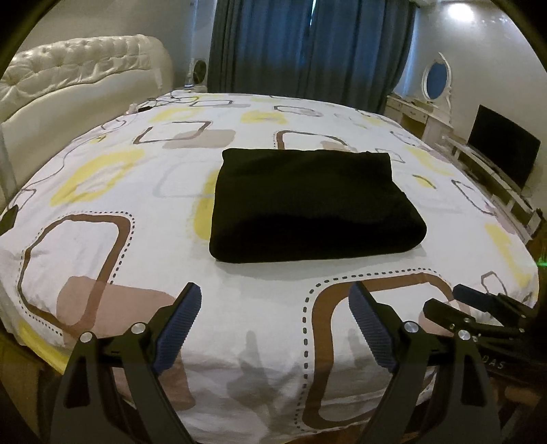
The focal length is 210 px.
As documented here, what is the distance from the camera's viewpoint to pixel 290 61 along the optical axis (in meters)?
2.283

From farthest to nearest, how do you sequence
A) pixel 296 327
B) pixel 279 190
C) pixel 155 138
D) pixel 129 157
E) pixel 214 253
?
pixel 155 138
pixel 129 157
pixel 279 190
pixel 214 253
pixel 296 327

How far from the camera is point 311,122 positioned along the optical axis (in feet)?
2.798

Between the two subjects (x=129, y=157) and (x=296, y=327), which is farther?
(x=129, y=157)

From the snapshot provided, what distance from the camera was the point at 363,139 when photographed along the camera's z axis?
773 mm

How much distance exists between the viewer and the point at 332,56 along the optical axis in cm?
219.0

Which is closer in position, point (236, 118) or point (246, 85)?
point (236, 118)

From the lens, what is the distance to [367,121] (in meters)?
1.158

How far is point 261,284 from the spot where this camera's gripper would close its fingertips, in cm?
11.4

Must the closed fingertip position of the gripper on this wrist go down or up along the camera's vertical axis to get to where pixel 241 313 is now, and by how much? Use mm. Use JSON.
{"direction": "down", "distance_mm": 57}

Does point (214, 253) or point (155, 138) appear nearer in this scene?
point (214, 253)

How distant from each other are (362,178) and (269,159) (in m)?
0.170

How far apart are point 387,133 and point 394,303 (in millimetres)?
1130

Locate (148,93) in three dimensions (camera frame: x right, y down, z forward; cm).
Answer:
(-80.4, -84.2, 93.1)

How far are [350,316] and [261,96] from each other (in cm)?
164.4

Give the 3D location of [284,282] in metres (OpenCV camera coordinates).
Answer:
(0.010, 0.065, 0.243)

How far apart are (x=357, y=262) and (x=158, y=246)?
0.280 m

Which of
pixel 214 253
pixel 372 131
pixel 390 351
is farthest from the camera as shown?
pixel 372 131

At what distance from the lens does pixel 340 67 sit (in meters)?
2.308

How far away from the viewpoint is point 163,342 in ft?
0.217

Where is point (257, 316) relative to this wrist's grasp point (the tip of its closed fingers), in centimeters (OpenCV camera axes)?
(-2.0, 6.0, 7.7)

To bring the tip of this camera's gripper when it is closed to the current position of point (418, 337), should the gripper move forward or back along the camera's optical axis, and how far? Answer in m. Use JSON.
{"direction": "back", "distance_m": 0.069}

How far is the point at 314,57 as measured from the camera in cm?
222.3

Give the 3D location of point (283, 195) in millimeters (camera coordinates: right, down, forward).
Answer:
(11, -44, 290)

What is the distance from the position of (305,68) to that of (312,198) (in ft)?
10.108

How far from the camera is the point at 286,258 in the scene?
0.264 meters

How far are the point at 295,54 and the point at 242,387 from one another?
3.330 meters
